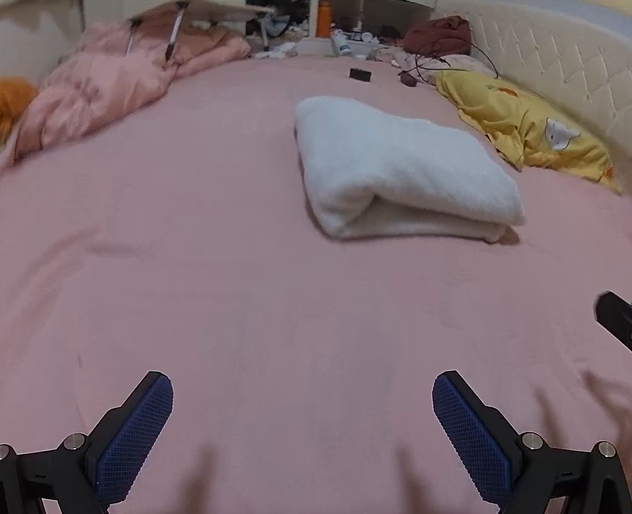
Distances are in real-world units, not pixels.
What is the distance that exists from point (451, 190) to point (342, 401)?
0.218 metres

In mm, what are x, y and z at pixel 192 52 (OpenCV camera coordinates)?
(-437, -767, 904)

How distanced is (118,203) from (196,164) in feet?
0.393

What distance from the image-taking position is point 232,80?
79.7 cm

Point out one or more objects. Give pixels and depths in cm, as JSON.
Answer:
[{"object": "folded white fleece garment", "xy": [403, 171], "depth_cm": 26.9}, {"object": "pink bed sheet", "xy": [226, 296], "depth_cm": 23.1}]

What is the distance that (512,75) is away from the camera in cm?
85.5

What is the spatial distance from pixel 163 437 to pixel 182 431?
0.043ft

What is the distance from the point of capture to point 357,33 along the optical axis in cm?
141.0

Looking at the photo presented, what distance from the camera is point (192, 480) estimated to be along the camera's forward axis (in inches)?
5.10

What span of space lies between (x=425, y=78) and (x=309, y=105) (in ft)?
2.699

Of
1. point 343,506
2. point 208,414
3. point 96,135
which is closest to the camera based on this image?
point 343,506

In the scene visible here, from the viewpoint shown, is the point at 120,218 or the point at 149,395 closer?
the point at 149,395

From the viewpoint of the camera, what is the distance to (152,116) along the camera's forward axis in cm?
56.5

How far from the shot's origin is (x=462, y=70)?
79.0 cm

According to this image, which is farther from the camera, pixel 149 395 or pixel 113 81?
pixel 113 81

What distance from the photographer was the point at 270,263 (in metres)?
0.261

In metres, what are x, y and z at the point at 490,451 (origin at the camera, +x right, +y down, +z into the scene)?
(0.048, 0.051, 0.062)

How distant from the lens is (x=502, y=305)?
24.2 centimetres
